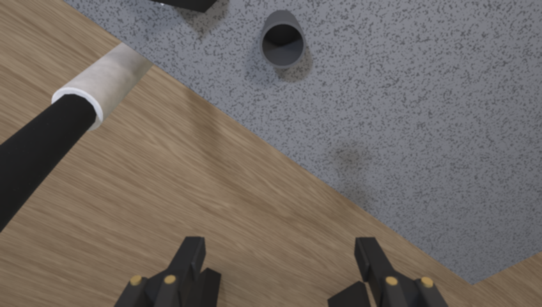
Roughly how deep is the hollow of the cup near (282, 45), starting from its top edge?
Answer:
9cm.
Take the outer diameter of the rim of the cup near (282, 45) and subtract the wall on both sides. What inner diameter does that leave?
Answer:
6cm.
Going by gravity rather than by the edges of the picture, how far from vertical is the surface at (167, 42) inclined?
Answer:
90°.
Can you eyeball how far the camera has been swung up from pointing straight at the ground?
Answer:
35°.
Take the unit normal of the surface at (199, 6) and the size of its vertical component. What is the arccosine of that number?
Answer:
69°.
